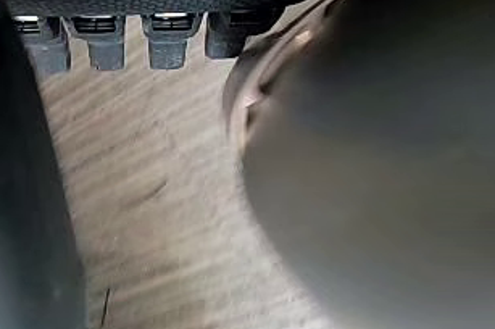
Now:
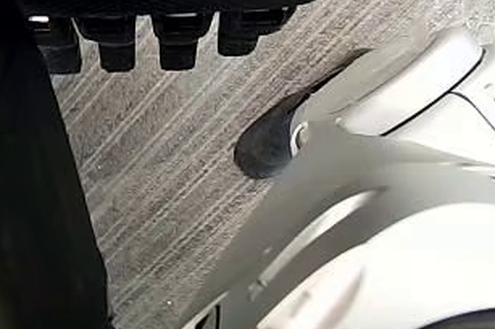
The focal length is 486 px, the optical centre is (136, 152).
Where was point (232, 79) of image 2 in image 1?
hidden
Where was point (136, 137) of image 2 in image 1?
hidden
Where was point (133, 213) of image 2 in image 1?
hidden
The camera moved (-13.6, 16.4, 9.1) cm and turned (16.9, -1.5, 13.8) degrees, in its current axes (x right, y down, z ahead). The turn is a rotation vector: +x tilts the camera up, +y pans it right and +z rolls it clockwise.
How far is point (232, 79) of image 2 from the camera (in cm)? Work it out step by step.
In image 1: hidden, so can't triangulate
Estimated depth ≈ 57.2 cm
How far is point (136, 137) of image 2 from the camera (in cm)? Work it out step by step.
In image 1: hidden, so can't triangulate
Estimated depth ≈ 61.4 cm
